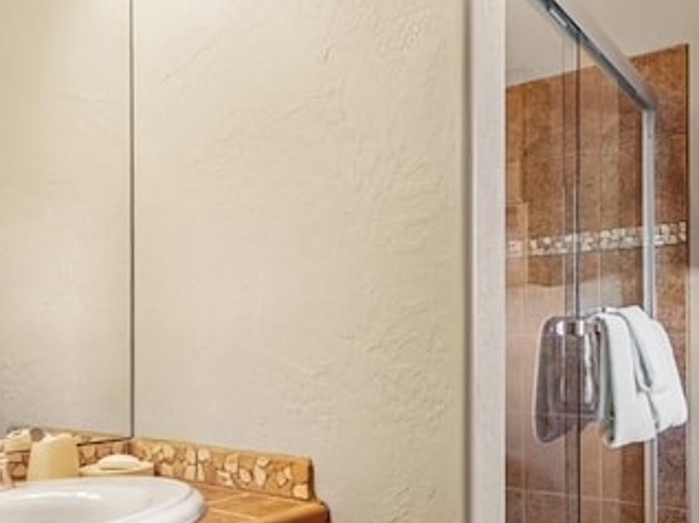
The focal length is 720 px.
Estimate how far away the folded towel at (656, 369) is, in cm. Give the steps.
Edges: (636, 306), (674, 428)
Physical size ≈ 35.0 cm
Size in the image = √((674 - 636)² + (428 - 306)²) = 128 px
Distance from the camera = focal length · physical size / size in the image = 720 · 35.0 / 128 = 196.9 cm
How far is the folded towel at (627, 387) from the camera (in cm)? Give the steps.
Edges: (600, 313), (632, 444)
Physical size ≈ 34.1 cm
Size in the image = √((632 - 600)² + (444 - 313)²) = 135 px
Distance from the camera = focal length · physical size / size in the image = 720 · 34.1 / 135 = 181.9 cm
